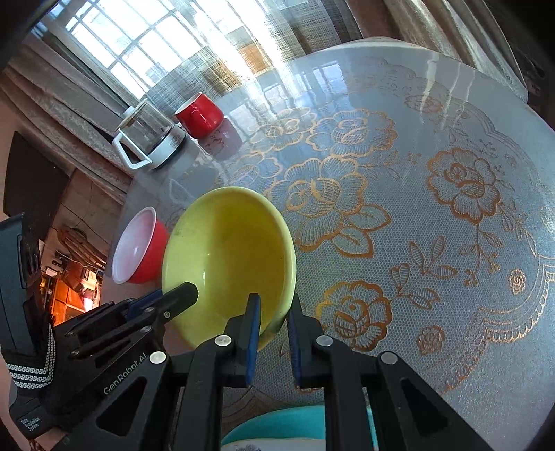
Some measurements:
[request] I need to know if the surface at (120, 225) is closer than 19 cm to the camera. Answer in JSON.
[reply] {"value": false}
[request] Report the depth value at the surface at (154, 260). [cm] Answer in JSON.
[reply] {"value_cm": 23.3}
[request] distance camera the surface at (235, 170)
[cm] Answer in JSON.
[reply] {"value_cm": 29.2}
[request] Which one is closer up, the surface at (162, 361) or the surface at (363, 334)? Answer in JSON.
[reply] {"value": "surface at (162, 361)"}
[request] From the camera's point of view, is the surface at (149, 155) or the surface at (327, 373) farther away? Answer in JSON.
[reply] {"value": "surface at (149, 155)"}
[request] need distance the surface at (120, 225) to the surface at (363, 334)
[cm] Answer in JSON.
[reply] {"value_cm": 57.6}
